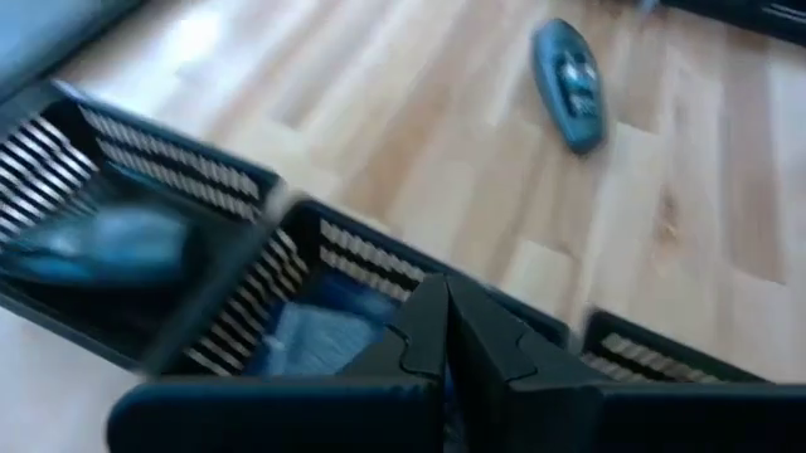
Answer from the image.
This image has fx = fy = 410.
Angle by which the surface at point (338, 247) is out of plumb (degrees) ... 18
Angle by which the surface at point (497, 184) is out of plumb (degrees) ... 90
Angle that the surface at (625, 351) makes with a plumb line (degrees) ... 15
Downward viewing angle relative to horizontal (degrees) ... 59
